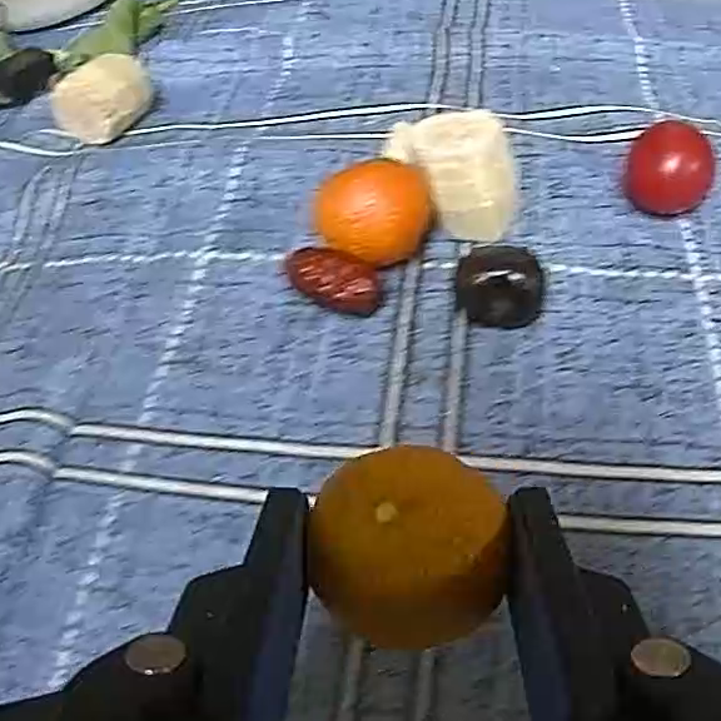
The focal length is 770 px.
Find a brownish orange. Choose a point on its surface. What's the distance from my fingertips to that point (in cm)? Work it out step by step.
Where the fingertips would meet: at (407, 532), depth ≈ 12.9 cm
Brownish orange: at (409, 542), depth ≈ 10.2 cm
Ahead = object depth - fingertip depth = 10.2 - 12.9 = -2.7 cm
Right of the fingertips ≈ 0.0 cm
Down from the fingertips ≈ -0.6 cm
Total distance = sqrt(ahead^2 + right^2 + down^2) = sqrt((-2.7)^2 + 0.0^2 + (-0.6)^2) = 2.8 cm
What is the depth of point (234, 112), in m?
0.292
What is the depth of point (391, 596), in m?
0.102
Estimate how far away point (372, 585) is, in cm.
10.2
